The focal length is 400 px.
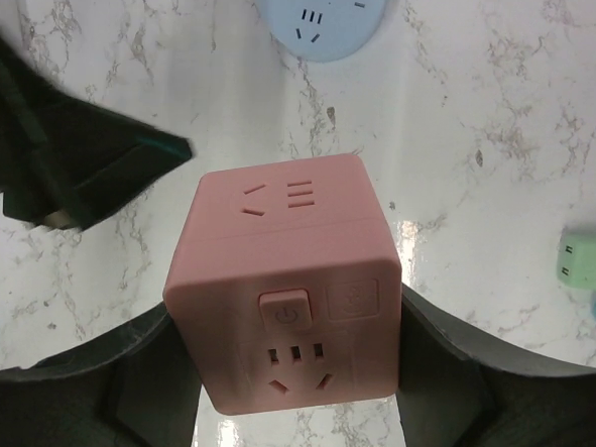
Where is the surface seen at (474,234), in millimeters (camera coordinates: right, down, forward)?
(151, 9, 334)

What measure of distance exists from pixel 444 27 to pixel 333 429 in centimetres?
37.6

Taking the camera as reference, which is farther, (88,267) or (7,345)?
(7,345)

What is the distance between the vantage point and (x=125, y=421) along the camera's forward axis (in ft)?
0.242

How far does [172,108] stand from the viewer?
36.5cm

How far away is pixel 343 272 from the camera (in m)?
0.096

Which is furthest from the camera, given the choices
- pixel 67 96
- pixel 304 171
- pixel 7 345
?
pixel 7 345

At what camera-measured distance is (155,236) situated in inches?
15.24

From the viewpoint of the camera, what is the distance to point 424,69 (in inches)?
12.69

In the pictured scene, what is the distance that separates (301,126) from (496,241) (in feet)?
0.638

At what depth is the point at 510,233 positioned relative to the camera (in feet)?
1.078

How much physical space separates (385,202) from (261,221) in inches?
9.71

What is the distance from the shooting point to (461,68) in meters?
0.317

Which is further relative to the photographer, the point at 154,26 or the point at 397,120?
the point at 154,26

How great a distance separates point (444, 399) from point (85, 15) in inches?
16.99

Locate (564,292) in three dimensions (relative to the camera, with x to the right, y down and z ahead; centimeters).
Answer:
(22.5, 5.8, 32.8)

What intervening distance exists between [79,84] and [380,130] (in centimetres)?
28.8

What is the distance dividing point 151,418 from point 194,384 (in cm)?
3.3

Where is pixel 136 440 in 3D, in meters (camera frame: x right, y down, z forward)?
(-0.032, 0.044, 0.078)

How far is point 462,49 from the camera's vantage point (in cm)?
31.5

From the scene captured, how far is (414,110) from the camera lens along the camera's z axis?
32.8 cm

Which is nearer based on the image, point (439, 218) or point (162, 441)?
point (162, 441)

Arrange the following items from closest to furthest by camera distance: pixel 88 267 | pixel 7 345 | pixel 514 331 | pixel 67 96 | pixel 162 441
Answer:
pixel 162 441
pixel 67 96
pixel 514 331
pixel 88 267
pixel 7 345
